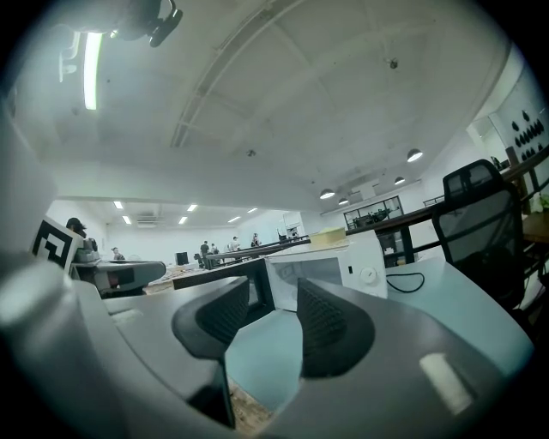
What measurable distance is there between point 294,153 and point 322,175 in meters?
1.704

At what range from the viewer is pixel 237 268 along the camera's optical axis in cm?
45.3

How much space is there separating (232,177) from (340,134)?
312.4cm

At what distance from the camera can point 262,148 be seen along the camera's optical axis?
3.275m

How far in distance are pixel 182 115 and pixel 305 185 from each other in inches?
181.99

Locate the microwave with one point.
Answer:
(322, 269)

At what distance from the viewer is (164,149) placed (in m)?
2.275

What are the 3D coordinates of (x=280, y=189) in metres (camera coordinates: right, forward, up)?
(0.340, 4.382, 0.884)

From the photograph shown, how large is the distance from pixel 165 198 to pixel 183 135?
138.4cm

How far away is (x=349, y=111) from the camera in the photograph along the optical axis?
2.238 meters

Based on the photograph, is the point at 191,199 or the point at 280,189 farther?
the point at 280,189

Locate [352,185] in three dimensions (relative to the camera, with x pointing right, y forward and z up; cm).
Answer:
(371.7, 523.5, 136.2)

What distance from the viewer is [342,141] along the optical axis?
10.382ft

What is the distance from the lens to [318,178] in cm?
483.3

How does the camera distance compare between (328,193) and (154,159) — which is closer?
(154,159)

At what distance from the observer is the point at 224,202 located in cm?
312.9

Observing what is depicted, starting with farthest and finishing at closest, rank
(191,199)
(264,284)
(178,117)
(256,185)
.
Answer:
(256,185) → (191,199) → (178,117) → (264,284)

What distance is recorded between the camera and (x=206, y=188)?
9.362ft
